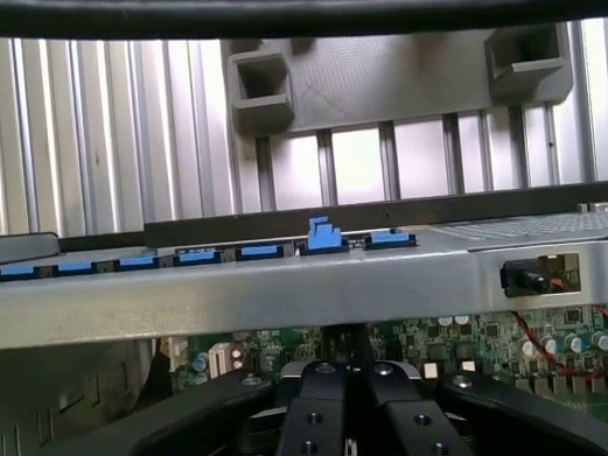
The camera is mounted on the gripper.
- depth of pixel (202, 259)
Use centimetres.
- 14.4 cm
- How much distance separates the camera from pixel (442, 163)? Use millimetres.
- 285 mm
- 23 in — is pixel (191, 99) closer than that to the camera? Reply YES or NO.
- YES
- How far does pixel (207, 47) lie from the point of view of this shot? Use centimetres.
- 29.7 cm
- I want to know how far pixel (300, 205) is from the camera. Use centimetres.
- 29.3 cm
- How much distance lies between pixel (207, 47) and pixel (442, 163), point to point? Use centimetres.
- 17.0 cm
